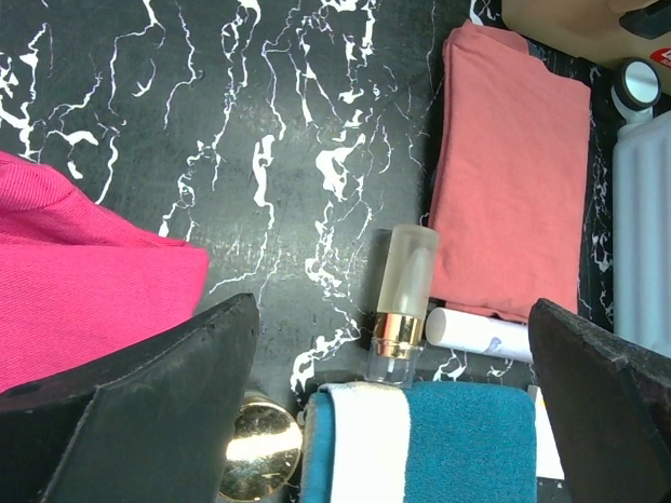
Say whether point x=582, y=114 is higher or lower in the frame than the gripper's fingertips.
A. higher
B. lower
A
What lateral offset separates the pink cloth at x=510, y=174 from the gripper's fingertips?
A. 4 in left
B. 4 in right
B
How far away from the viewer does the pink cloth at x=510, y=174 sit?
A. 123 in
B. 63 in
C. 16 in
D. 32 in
C
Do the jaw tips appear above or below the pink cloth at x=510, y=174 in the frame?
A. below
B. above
A
